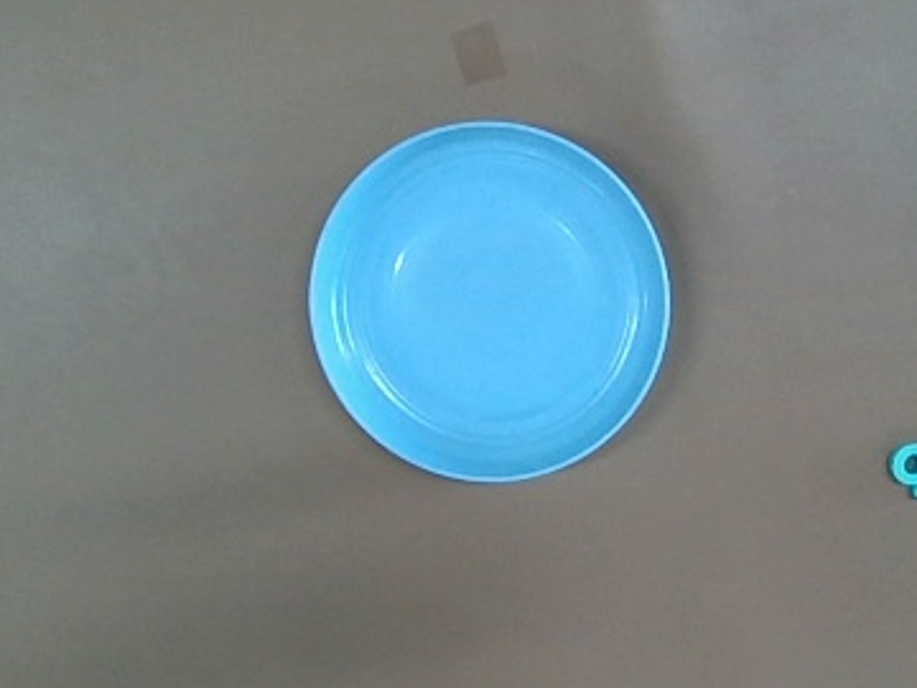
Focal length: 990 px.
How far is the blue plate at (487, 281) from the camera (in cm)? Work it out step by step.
Actual span ≈ 19.7 cm
Opposite edges: (309, 301), (668, 301)
Span in the image = 668 - 309 = 359 px
Depth = focal length × actual span / span in the image = 990 × 19.7 / 359 = 54.3 cm
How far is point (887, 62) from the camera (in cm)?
54.3
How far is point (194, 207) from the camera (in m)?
0.560
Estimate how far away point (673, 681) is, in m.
0.593
